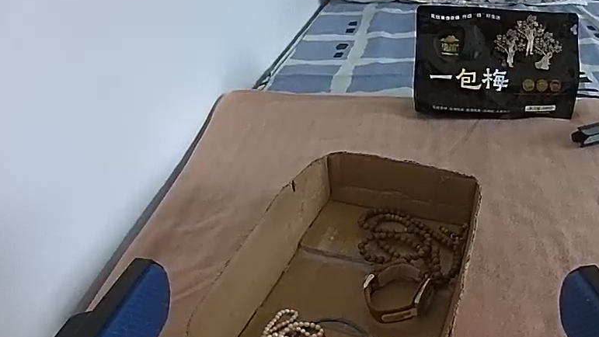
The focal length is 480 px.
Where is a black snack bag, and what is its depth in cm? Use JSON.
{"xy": [481, 62], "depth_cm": 64.1}
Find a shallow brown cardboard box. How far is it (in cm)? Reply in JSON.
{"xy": [300, 258], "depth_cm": 44.3}
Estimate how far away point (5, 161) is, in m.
0.322
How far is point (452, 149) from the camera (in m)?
0.602
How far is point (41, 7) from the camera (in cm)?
35.3
